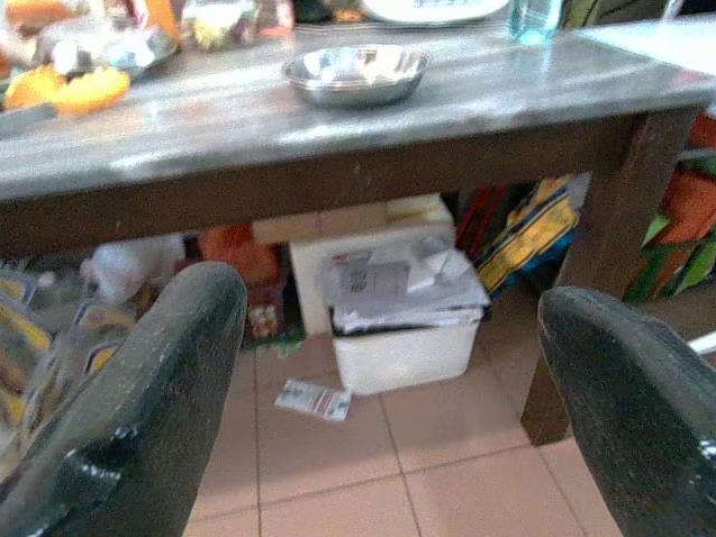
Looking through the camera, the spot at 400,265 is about 98.7 cm away.
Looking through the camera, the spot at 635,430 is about 6.9 cm away.
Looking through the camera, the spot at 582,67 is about 49.6 cm away.
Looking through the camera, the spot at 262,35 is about 78.2 cm away.
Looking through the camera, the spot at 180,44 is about 72.0 cm away.
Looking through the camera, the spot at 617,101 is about 43.1 cm away.
